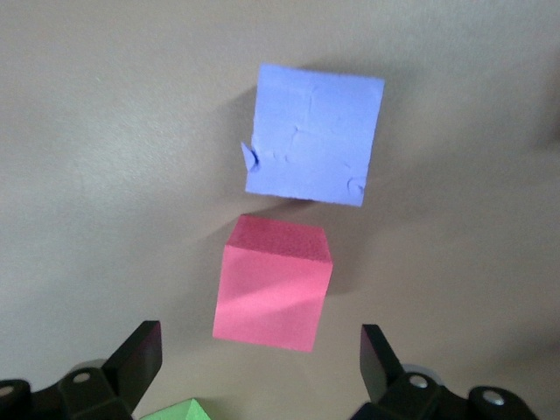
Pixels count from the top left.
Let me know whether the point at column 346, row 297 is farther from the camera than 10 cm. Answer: Yep
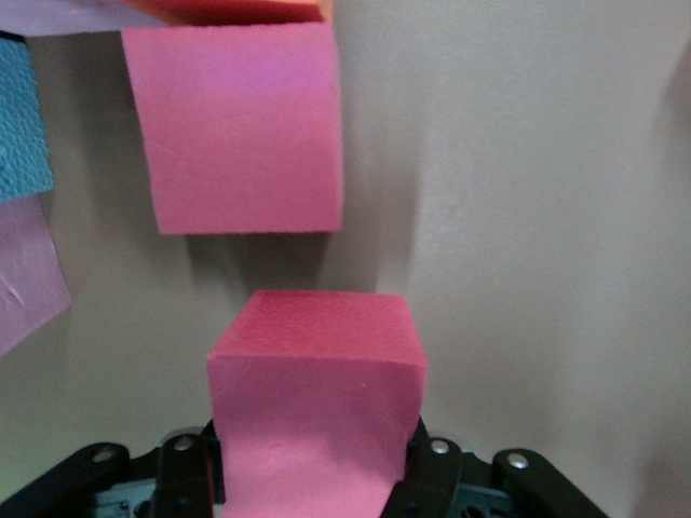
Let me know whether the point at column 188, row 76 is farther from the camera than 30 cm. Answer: Nope
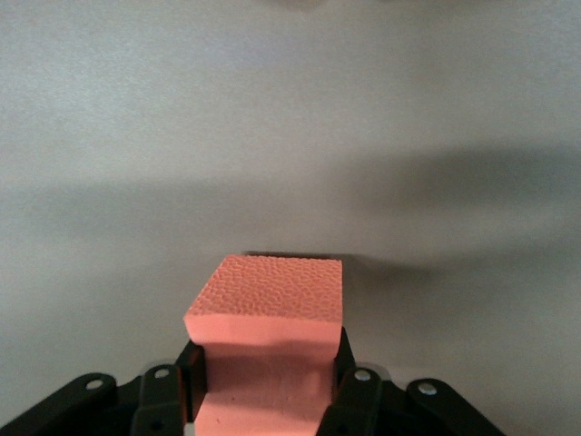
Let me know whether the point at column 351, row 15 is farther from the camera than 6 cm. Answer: Yep
